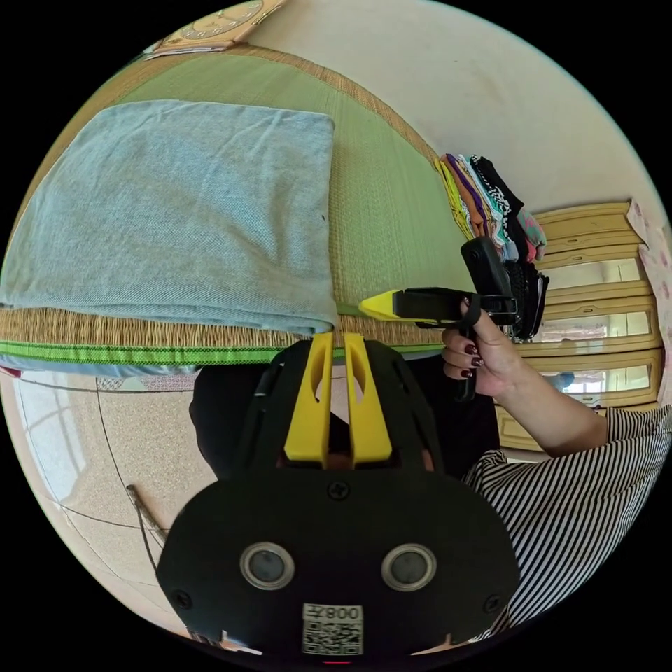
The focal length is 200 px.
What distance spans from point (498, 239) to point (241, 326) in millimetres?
1186

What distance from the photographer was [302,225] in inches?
8.86

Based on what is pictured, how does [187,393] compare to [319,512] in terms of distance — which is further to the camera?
[187,393]

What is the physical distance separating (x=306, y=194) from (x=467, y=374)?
1.023 ft

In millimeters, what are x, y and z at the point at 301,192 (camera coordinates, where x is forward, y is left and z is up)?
(223, 53, 207)

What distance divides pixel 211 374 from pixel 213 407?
0.037 meters

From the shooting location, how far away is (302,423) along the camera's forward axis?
0.071 m

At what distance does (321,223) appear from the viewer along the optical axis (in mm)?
244

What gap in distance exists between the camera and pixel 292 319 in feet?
0.633

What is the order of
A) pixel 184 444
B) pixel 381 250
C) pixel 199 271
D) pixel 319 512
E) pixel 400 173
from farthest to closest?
pixel 184 444 > pixel 400 173 > pixel 381 250 > pixel 199 271 > pixel 319 512

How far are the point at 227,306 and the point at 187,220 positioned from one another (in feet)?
0.331

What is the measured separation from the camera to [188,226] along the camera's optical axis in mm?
128

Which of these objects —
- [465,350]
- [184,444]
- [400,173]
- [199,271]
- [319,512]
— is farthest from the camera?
[184,444]

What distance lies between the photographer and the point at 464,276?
64.3 centimetres

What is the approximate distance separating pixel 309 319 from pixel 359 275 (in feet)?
0.465

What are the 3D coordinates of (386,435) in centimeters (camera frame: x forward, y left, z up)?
(6.7, -1.8, -3.4)

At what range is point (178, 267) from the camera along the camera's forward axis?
0.116 metres

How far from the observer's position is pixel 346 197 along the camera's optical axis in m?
0.303

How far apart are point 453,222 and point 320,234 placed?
0.772m

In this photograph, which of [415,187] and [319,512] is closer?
[319,512]

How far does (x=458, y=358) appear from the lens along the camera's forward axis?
18.9cm

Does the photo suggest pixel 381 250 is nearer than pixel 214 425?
No

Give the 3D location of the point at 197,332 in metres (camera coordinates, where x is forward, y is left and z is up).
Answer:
(0.172, 0.146, 0.010)
